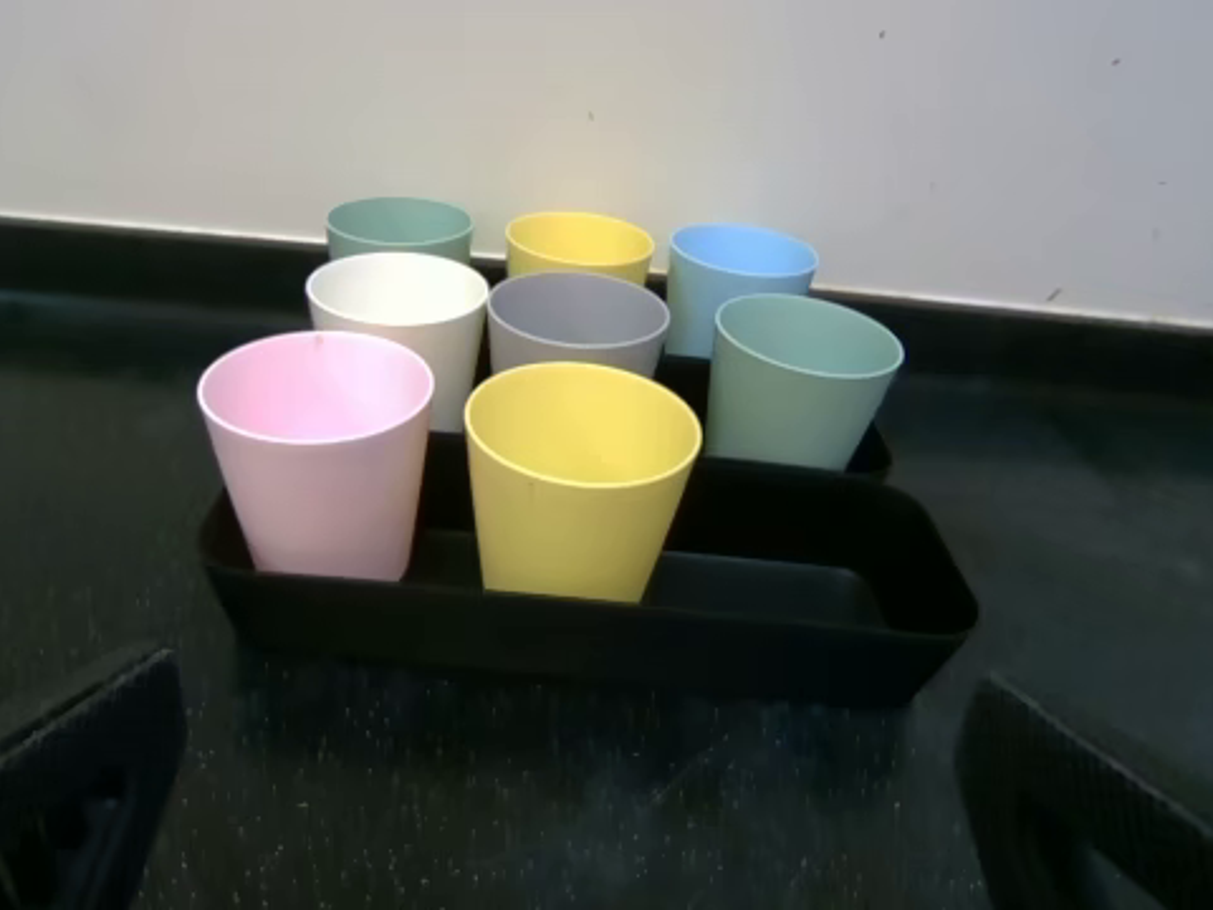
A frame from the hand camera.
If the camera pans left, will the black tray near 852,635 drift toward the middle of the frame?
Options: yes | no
no
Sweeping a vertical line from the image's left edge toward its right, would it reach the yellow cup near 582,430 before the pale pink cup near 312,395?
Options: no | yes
no
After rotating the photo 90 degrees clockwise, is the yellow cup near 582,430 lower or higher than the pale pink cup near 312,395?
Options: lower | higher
lower
